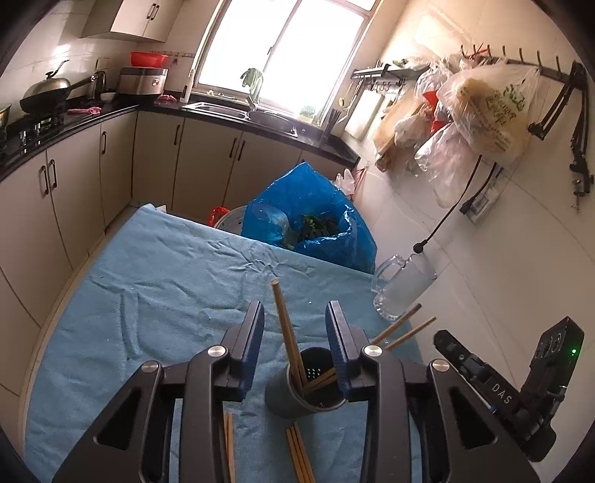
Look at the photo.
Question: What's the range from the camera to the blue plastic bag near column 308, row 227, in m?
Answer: I'd say 0.812m.

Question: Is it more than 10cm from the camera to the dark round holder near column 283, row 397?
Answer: Yep

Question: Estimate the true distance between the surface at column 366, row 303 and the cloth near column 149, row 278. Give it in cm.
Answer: It's about 46.1cm.

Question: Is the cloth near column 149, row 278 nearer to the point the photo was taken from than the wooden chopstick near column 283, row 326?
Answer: Nope

